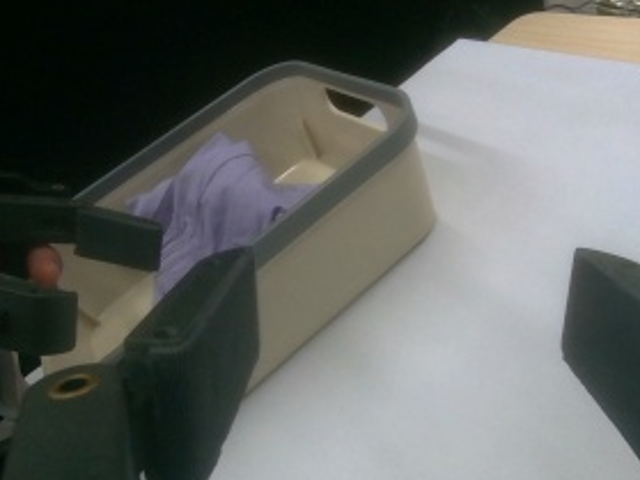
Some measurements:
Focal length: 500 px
Input: Need to know if the surface at 21,187 is further from the camera than the bin @ 363,217. Answer yes or no.
Output: no
Input: Need to know if the surface at 480,274 is further from the camera than the surface at 602,3. Answer yes or no.
Output: no
Input: Need to know if the surface at 381,31 is further from the camera than the surface at 446,63. Answer yes or no.
Output: yes
